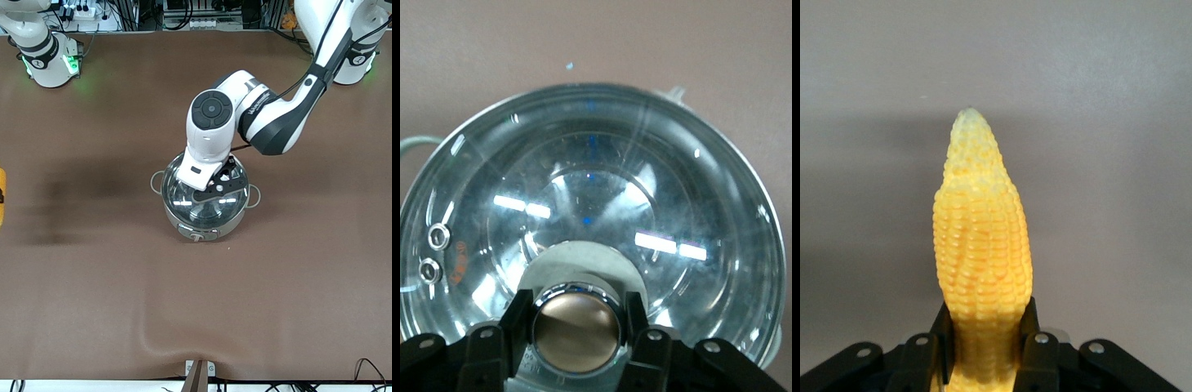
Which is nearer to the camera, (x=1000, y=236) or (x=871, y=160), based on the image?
(x=1000, y=236)

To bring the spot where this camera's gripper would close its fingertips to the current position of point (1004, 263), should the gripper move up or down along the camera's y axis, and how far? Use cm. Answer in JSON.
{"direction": "up", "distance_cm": 3.3}

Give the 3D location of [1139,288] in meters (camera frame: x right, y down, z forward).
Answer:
(0.156, 0.100, 0.332)

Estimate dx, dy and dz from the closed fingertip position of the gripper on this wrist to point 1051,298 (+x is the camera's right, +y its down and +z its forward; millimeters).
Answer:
(65, 52, 181)

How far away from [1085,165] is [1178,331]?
224 mm

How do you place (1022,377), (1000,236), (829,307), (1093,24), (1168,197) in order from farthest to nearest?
1. (829,307)
2. (1168,197)
3. (1093,24)
4. (1000,236)
5. (1022,377)

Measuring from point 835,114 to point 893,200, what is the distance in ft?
0.319

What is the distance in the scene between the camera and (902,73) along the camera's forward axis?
28.9 centimetres

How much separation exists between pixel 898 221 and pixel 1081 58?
0.237m

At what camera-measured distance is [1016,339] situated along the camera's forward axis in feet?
0.443

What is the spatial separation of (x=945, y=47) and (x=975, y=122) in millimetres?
172

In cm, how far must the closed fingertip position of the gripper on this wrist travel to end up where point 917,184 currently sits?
18.7

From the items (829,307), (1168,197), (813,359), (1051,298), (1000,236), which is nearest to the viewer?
(1000,236)

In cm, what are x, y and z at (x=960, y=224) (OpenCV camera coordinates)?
(-1.4, 1.2, 12.8)

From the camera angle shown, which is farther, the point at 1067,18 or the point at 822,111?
the point at 822,111

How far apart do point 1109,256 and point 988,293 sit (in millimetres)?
231

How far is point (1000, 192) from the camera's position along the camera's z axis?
0.434ft

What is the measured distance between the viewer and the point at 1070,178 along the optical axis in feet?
0.993

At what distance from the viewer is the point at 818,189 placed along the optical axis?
0.332m

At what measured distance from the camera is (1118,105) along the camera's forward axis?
0.279 meters

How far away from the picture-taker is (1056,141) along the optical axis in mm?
294

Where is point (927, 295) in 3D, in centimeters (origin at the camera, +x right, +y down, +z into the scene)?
(-7.7, 11.2, 35.8)

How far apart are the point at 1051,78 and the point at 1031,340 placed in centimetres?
23.0

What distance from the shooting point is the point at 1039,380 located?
0.086 meters

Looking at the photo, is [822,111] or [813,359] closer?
[822,111]

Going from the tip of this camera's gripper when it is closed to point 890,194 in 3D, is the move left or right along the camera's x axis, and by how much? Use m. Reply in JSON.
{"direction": "left", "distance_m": 0.103}

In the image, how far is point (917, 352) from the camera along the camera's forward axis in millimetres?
110
